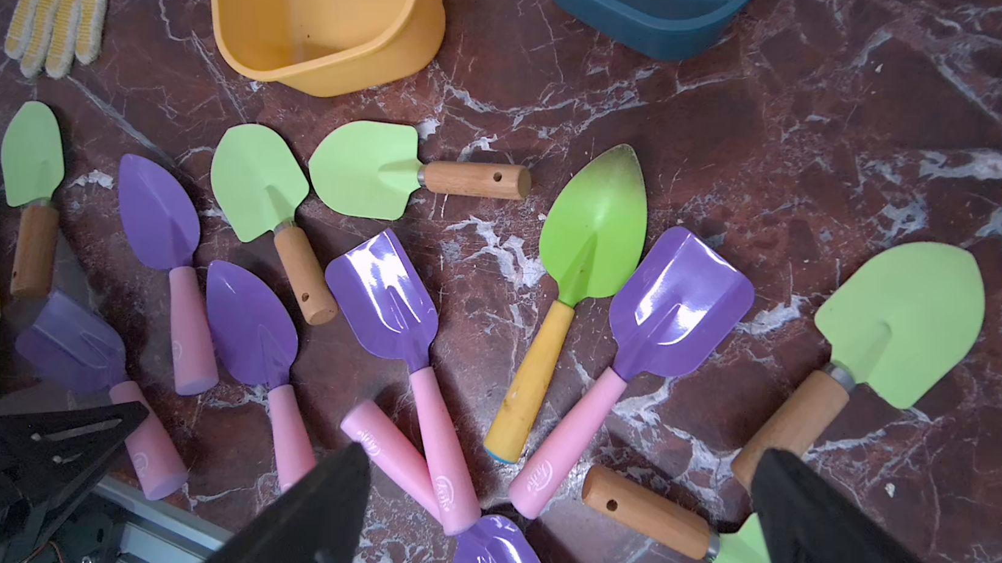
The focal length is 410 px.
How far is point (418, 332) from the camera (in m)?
0.313
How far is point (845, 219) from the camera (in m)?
0.272
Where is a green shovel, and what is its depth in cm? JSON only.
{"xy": [594, 227], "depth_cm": 29.7}
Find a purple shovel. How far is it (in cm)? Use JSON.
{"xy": [683, 301], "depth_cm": 27.2}
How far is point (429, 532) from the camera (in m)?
0.305
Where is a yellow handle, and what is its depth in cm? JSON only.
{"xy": [513, 423], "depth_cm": 26.5}
